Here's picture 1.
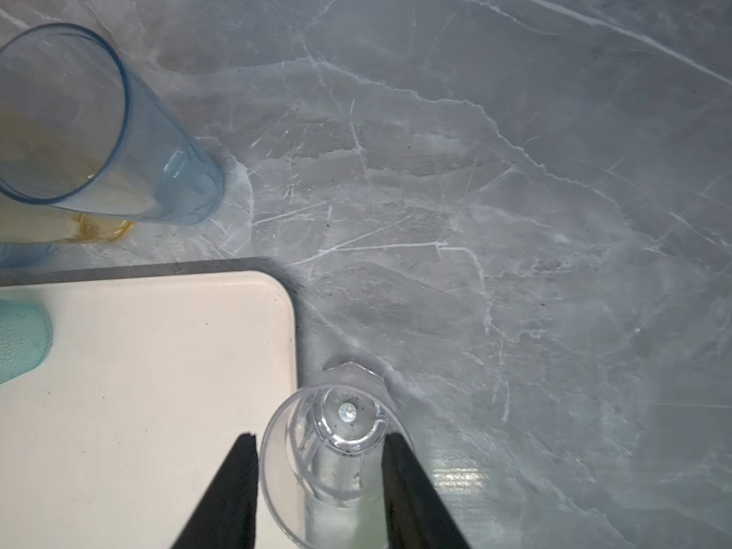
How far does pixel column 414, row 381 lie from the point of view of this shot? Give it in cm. about 27.8 cm
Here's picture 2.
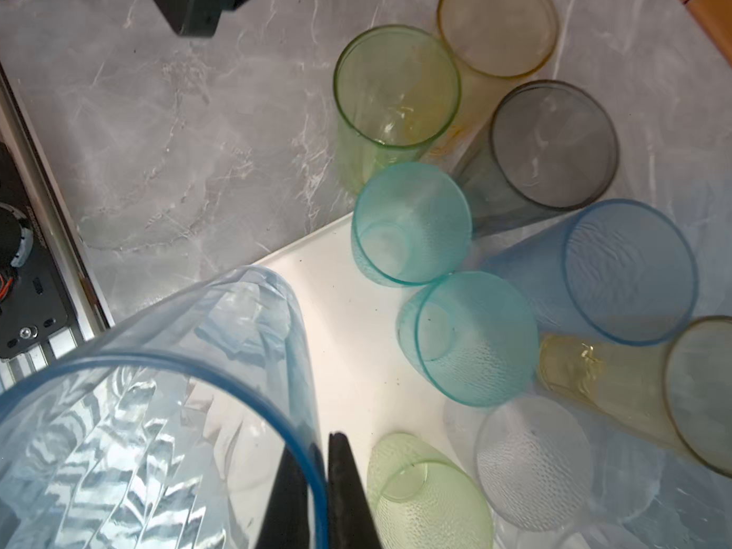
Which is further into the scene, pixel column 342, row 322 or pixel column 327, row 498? pixel column 342, row 322
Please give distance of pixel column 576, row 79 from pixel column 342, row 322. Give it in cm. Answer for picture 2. about 35.9 cm
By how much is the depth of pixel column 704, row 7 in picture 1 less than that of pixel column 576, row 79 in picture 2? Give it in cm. 13.3 cm
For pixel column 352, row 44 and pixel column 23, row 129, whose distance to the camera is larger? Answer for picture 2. pixel column 23, row 129
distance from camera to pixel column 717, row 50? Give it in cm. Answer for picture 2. about 43.6 cm
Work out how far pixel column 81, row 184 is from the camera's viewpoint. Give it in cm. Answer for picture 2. about 32.3 cm
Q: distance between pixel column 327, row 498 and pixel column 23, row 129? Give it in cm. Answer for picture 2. about 46.9 cm
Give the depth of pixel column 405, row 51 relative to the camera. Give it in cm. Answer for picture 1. about 28.2 cm
